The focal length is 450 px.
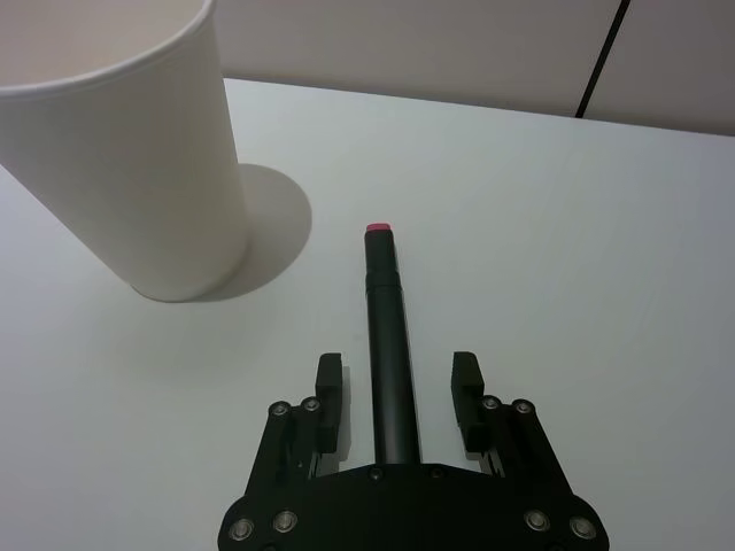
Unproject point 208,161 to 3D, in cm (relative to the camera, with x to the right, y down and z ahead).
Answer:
(-5.7, -4.1, 16.0)

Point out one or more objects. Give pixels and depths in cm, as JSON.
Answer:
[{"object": "pen holder", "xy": [137, 173], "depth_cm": 13.9}]

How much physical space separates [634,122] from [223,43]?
0.270 m

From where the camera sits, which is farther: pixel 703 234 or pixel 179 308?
pixel 703 234

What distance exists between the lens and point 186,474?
0.161 metres

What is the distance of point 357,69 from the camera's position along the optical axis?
0.292 meters

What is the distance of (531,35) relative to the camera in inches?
9.90

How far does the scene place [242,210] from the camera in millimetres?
204

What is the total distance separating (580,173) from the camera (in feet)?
0.812

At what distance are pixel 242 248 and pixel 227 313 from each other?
1.26 inches

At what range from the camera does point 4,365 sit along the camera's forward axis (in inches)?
7.32

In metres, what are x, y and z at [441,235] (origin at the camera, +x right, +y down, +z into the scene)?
(0.035, -0.020, 0.223)

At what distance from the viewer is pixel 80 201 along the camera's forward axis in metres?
0.141

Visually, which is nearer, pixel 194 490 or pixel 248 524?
pixel 248 524

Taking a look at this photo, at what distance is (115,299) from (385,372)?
12.9 cm

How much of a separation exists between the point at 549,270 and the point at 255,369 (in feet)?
0.460

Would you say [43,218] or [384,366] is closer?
[384,366]

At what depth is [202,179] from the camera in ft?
0.530
